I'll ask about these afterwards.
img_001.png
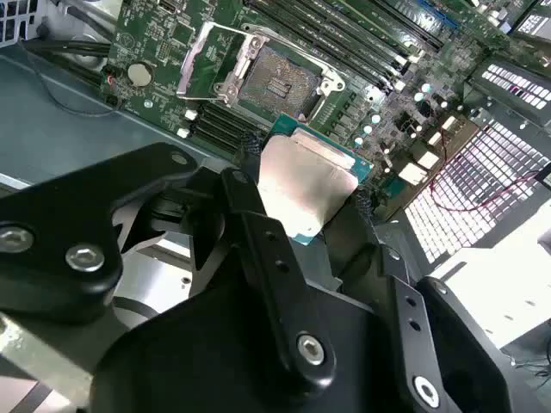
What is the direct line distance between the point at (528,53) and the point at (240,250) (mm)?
250 millimetres.

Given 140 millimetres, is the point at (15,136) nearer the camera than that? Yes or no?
No.

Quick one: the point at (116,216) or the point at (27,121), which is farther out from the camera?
The point at (27,121).

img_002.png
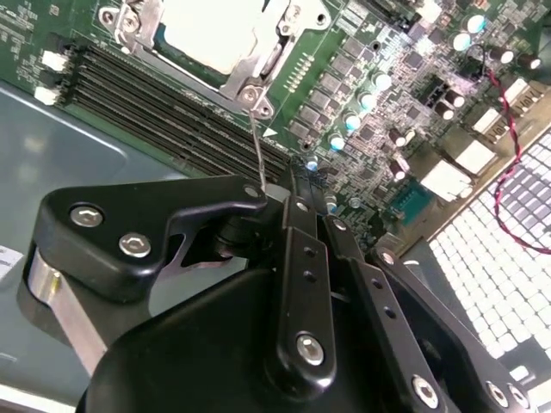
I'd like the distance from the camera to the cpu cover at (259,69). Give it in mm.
180 millimetres.

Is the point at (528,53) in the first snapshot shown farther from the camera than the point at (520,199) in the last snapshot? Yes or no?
Yes.

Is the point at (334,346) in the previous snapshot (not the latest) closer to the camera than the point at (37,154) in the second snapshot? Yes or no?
Yes.

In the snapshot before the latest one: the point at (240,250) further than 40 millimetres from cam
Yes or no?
Yes.

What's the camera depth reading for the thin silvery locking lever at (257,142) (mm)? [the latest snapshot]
203 millimetres.

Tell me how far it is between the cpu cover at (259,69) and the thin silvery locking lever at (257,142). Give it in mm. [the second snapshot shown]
41 millimetres.

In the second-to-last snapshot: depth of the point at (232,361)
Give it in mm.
60 millimetres.

